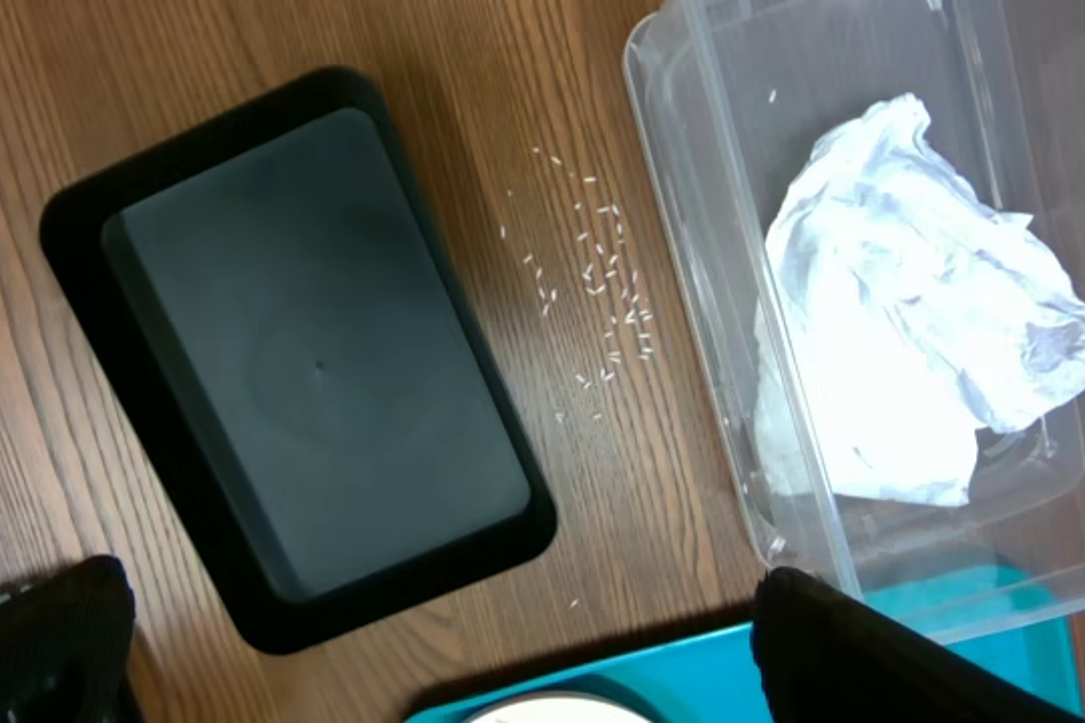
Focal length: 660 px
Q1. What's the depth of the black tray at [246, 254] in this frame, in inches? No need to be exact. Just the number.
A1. 14

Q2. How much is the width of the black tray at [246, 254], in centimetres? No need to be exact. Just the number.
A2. 19

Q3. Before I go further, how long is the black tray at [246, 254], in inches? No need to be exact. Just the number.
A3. 11

